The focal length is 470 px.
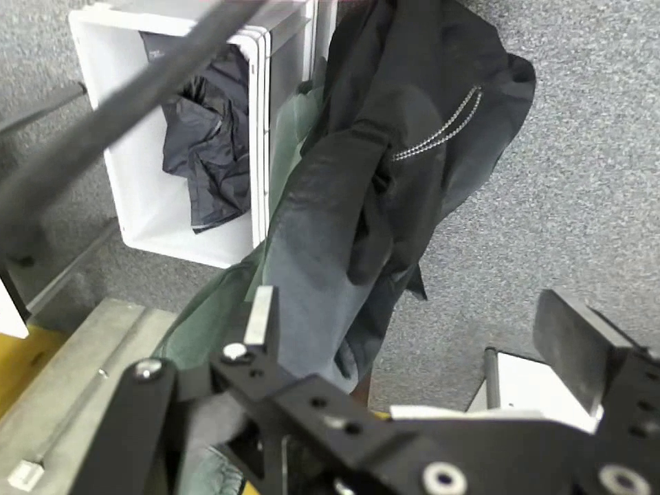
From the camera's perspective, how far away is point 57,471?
193.1 centimetres

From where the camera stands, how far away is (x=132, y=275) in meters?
2.517

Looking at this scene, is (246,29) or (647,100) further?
(647,100)

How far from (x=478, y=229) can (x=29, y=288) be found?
101.56 inches

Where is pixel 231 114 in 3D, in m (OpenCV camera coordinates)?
(-0.250, -0.337, 1.182)

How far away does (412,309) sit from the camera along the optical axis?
7.253 feet

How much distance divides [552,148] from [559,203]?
0.725 ft

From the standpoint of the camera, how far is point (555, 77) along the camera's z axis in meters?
1.482

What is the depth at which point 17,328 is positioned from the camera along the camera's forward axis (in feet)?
5.627

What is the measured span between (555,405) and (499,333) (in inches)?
14.26

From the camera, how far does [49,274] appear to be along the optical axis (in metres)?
2.661

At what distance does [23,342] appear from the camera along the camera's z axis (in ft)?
9.365

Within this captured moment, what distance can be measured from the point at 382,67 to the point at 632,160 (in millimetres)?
1330

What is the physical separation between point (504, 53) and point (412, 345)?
1.787 metres

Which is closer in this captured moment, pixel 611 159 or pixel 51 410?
pixel 611 159

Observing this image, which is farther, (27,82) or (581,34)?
(27,82)

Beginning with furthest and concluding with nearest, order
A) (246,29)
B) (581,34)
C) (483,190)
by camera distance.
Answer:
(483,190) → (581,34) → (246,29)

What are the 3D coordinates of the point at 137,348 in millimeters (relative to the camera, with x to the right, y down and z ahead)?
(-1012, 529, 2433)

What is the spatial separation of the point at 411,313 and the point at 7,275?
65.08 inches

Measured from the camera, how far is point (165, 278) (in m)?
2.470

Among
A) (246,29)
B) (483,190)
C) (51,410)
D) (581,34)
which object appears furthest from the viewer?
(51,410)

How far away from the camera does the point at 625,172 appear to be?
63.57 inches

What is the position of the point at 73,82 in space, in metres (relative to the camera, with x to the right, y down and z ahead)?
(-1.037, -0.665, 1.862)
